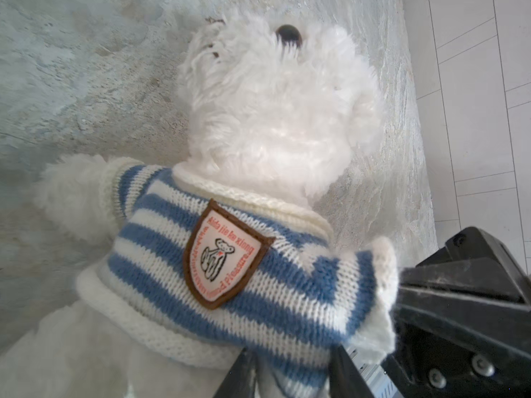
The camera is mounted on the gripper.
1. Determine the left-right offset of the striped sweater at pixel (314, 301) from the fingertips.
0.008 m right.
2. Along the gripper's forward direction, how far do the fingertips have left to the small badge?
About 0.017 m.
3. wrist camera vertical offset from the gripper axis to the striped sweater
0.029 m up.
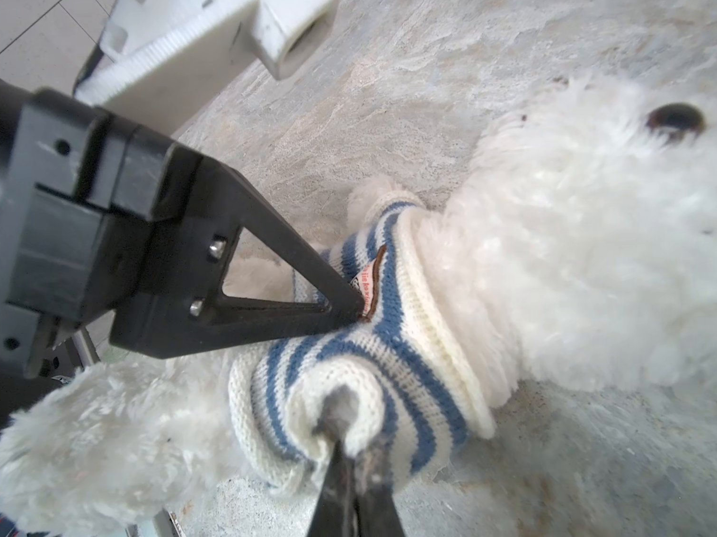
4. Determine the left-right offset of the little blue-and-white striped knitted shirt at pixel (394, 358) from the fingertips.
0.017 m right.
5. Along the gripper's forward direction, how far do the fingertips have left to the little blue-and-white striped knitted shirt?
About 0.022 m.
6. wrist camera vertical offset from the gripper axis to the little blue-and-white striped knitted shirt
0.016 m up.
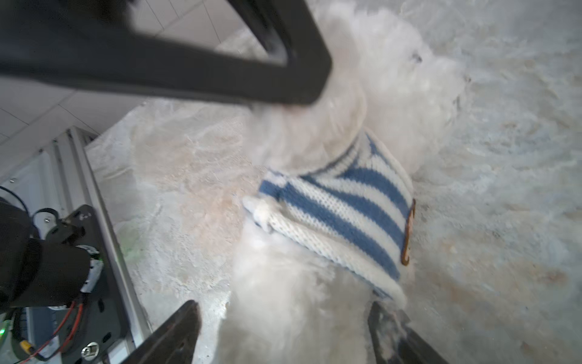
7. Determine the left-right offset of the little blue-and-white striped knitted shirt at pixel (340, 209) from the fingertips.
0.028 m right.
8. Along the gripper's forward direction, how far do the fingertips have left to the little blue-and-white striped knitted shirt?
About 0.016 m.
9. wrist camera vertical offset from the gripper axis to the little blue-and-white striped knitted shirt
0.042 m up.
